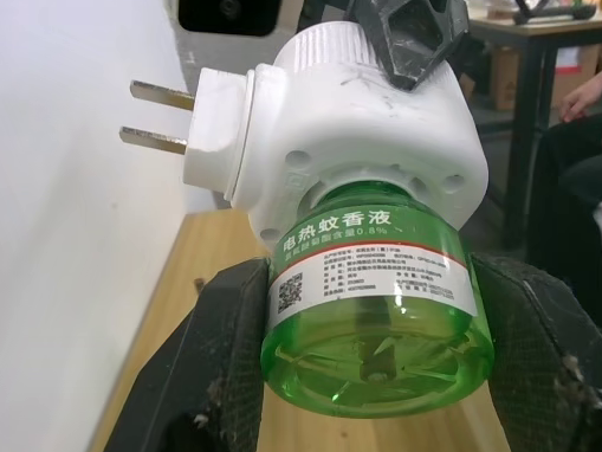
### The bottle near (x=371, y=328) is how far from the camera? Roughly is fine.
Roughly 7 cm from the viewpoint.

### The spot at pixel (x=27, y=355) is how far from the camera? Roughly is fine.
Roughly 26 cm from the viewpoint.

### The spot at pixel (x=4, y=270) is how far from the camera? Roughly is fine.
Roughly 25 cm from the viewpoint.

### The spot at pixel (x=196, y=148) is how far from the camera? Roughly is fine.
Roughly 9 cm from the viewpoint.

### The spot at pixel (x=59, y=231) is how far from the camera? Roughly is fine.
Roughly 30 cm from the viewpoint.

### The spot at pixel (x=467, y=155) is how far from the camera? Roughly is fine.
Roughly 9 cm from the viewpoint.

